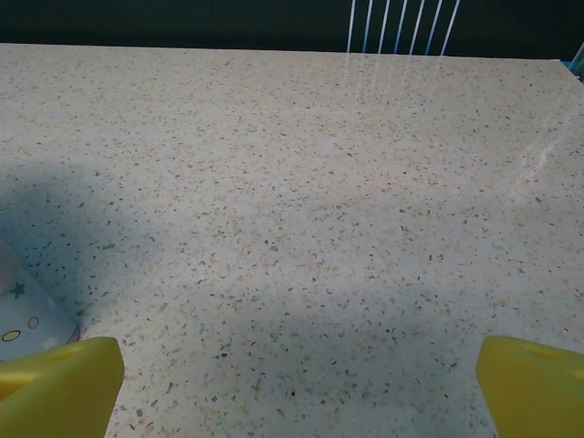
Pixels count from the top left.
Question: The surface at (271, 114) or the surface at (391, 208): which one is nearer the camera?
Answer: The surface at (391, 208).

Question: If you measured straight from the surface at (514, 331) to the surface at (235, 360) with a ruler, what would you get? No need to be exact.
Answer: About 143 millimeters.

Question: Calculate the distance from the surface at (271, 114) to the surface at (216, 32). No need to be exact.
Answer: About 177 millimeters.

